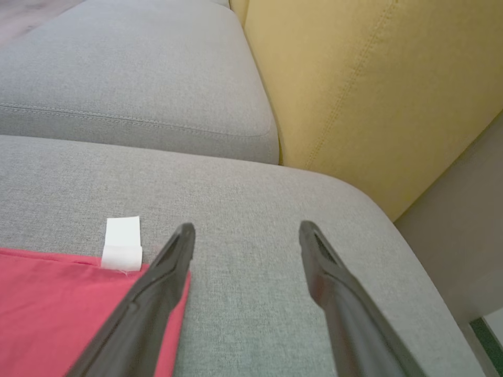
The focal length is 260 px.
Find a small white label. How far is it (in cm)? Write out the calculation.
Position in the image: (122, 249)
Opposite edges: (105, 243), (140, 243)
Apparent size = 140 - 105 = 35 px
True size ≈ 2.6 cm
Depth = focal length × true size / apparent size = 260 × 2.6 / 35 = 19.3 cm
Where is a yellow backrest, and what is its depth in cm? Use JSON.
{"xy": [392, 74], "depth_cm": 34.4}
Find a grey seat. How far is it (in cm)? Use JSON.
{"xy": [131, 75], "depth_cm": 44.5}
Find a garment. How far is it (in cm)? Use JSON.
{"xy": [10, 309], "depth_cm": 14.9}
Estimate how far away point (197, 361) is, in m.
0.16
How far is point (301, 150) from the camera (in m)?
0.47
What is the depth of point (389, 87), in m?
0.36
